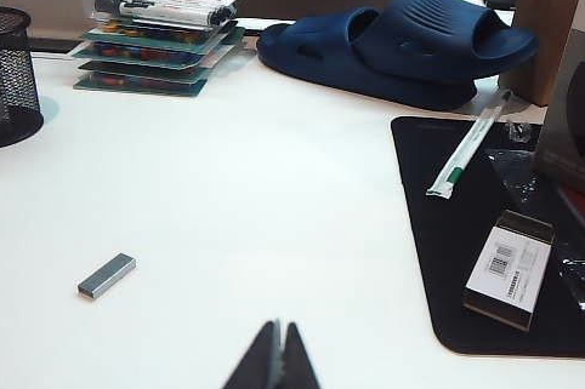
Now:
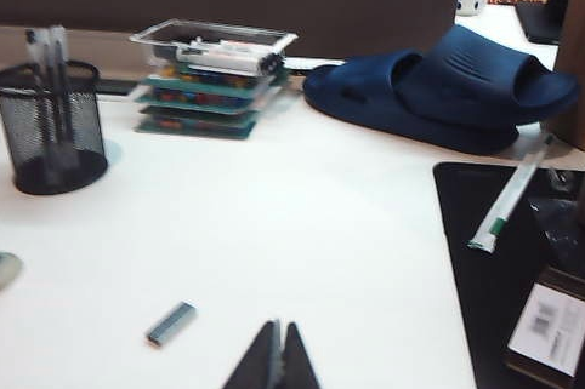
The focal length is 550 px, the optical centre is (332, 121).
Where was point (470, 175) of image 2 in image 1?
[428, 128]
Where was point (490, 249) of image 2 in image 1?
[448, 196]
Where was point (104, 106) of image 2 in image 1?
[40, 63]
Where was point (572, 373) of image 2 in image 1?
[530, 310]
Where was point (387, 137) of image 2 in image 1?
[344, 94]
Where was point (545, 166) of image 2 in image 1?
[503, 120]
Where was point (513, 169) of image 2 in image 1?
[472, 122]
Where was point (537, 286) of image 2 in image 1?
[495, 229]
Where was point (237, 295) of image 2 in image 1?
[182, 246]
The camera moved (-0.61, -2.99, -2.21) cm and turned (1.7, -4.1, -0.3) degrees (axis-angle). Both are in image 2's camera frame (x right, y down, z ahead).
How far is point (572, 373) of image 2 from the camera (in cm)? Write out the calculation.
Same point in image 1: (530, 310)
Lens distortion: small
Corrected for the turn = (530, 310) rotated by (-1.7, 4.1, 0.3) degrees = (577, 335)
Shift in y = 335 - 373 = -38 px
Pixels from centre = 335 - 121 = 214 px
Depth = (focal length × move down - pixels from centre × move ahead) / shift = (550 × (-2.99) - 214 × (-2.21)) / (-38) = (-1644.5 - (-472.94)) / (-38) = -1171.56 / (-38) = 30.8 cm
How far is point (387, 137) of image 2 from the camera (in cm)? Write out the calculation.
Same point in image 1: (344, 94)
Lens distortion: small
Corrected for the turn = (344, 94) rotated by (-1.7, 4.1, 0.3) degrees = (384, 110)
Shift in y = 110 - 137 = -27 px
Pixels from centre = 110 - 121 = -11 px
Depth = (focal length × move down - pixels from centre × move ahead) / shift = (550 × (-2.99) - (-11) × (-2.21)) / (-27) = (-1644.5 - 24.31) / (-27) = -1668.81 / (-27) = 61.8 cm
